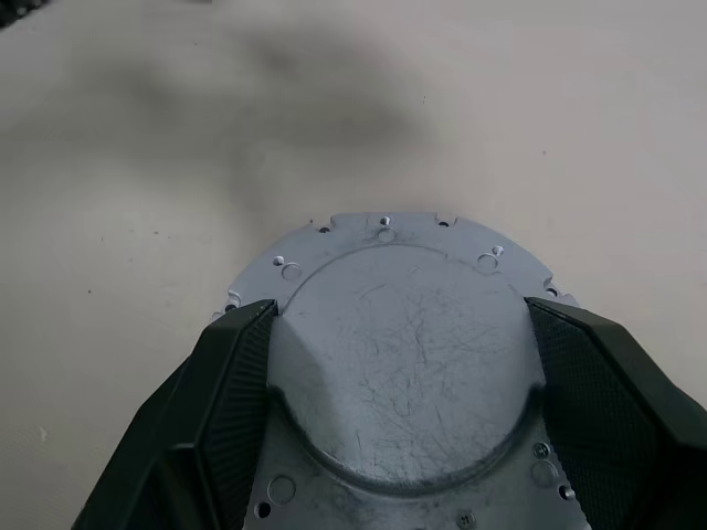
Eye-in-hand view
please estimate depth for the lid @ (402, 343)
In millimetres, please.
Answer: 92
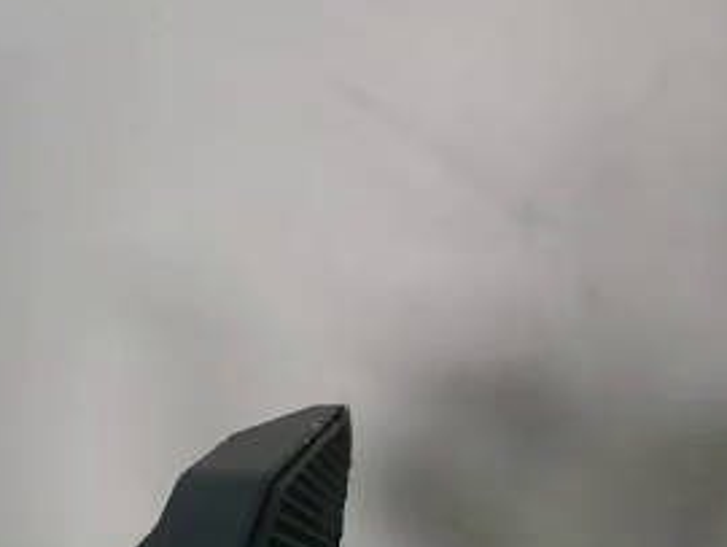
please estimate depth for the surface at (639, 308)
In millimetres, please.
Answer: 182
